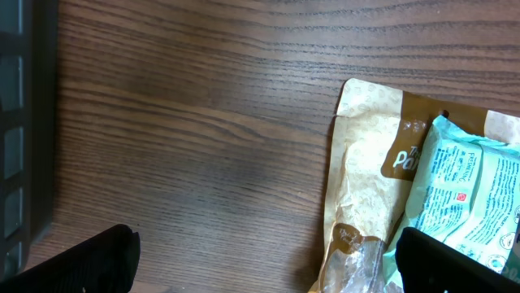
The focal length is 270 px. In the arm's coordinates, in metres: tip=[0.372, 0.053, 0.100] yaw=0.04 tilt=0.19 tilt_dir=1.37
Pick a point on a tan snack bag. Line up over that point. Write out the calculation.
Tan snack bag: pixel (385, 117)
Spot straight below the gripper: (253, 154)
Error right in the image ≈ 0.094 m
Error up in the image ≈ 0.029 m
Image right, in the arm's axes = (cos(yaw), sin(yaw)) = (cos(0.04), sin(0.04)) = (0.999, 0.040)
Image up, in the arm's axes = (-sin(yaw), cos(yaw)) = (-0.040, 0.999)
Move = error right × image right + error up × image up = 0.094 × (0.999, 0.040) + 0.029 × (-0.040, 0.999) = (0.093, 0.033) m
New position = tip + move = (0.372, 0.053) + (0.093, 0.033) = (0.465, 0.086) m
Length of the move = √(0.093² + 0.033²) = 0.099 m
Lined up before moving (within 0.02 m)? 0.099 ≥ 0.02, so no
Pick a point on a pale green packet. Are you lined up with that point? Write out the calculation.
Pale green packet: pixel (463, 203)
Spot straight below the gripper: (253, 154)
Error right in the image ≈ 0.140 m
Error up in the image ≈ -0.024 m
Image right, in the arm's axes = (cos(yaw), sin(yaw)) = (cos(0.04), sin(0.04)) = (0.999, 0.040)
Image up, in the arm's axes = (-sin(yaw), cos(yaw)) = (-0.040, 0.999)
Move = error right × image right + error up × image up = 0.140 × (0.999, 0.040) + (-0.024) × (-0.040, 0.999) = (0.141, -0.018) m
New position = tip + move = (0.372, 0.053) + (0.141, -0.018) = (0.513, 0.035) m
Length of the move = √(0.141² + (-0.018)²) = 0.142 m
Lined up (within 0.02 m)? 0.142 ≥ 0.02, so no
